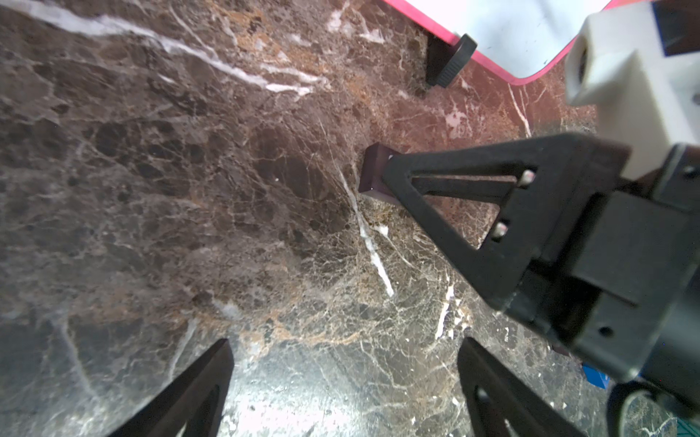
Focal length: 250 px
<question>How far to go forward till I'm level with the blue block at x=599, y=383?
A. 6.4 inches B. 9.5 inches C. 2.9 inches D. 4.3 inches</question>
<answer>D</answer>
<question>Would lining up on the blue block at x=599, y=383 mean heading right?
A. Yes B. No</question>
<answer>A</answer>
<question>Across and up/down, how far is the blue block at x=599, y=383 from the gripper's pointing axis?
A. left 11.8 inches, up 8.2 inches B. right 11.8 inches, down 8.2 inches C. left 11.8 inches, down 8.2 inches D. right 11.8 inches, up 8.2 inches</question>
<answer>B</answer>
